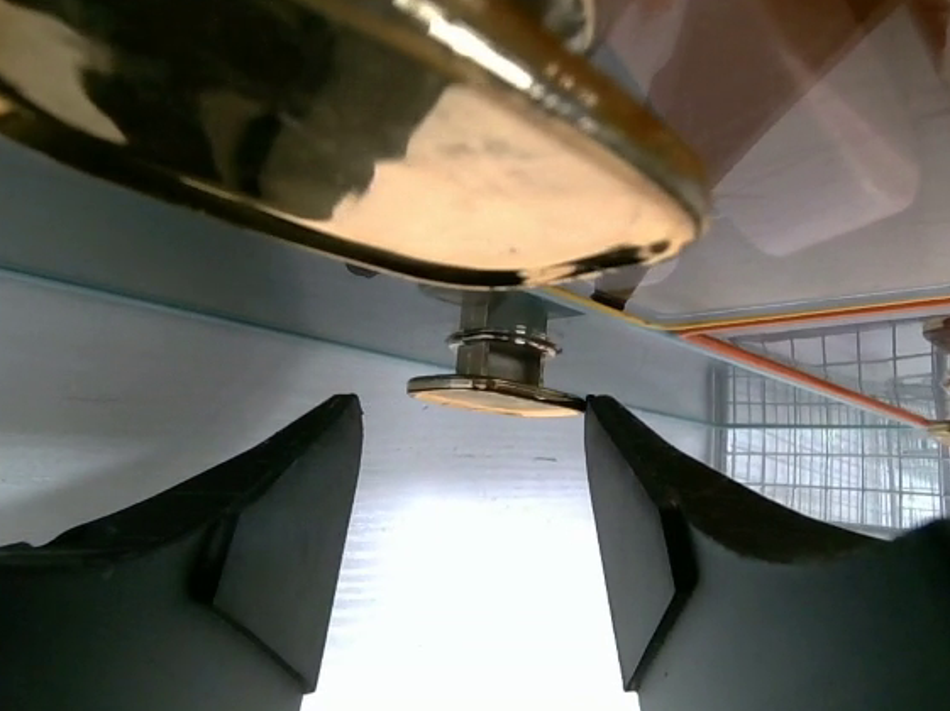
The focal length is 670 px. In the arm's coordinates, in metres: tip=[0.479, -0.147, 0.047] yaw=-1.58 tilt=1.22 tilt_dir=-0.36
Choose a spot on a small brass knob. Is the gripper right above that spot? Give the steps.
Small brass knob: pixel (498, 393)
Spot straight below the gripper: (468, 408)
Gap right in the image ≈ -0.006 m, ignoring height (the point only appears right of the landing spot because of the viewpoint)
Gap up in the image ≈ 0.002 m
Image right, in the arm's axes = (cos(yaw), sin(yaw)) = (cos(-1.58), sin(-1.58)) = (-0.009, -1.000)
Image up, in the arm's axes = (-sin(yaw), cos(yaw)) = (1.000, -0.009)
Move = gap right × image right + gap up × image up = -0.006 × (-0.009, -1.000) + 0.002 × (1.000, -0.009) = (0.002, 0.006) m
New position = tip + move = (0.479, -0.147) + (0.002, 0.006) = (0.481, -0.141) m
Distance to move = √(0.002² + 0.006²) = 0.006 m
Lined up (within 0.02 m)? 0.006 < 0.02, so yes
